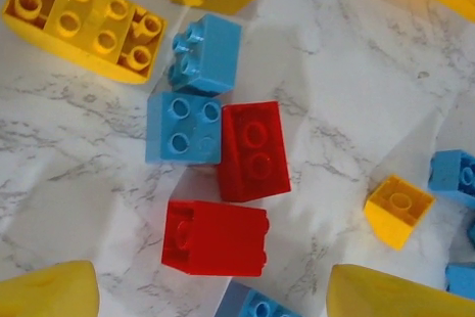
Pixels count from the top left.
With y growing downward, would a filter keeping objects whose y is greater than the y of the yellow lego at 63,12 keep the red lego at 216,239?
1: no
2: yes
2
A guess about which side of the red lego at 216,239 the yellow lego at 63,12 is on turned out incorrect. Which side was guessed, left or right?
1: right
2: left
1
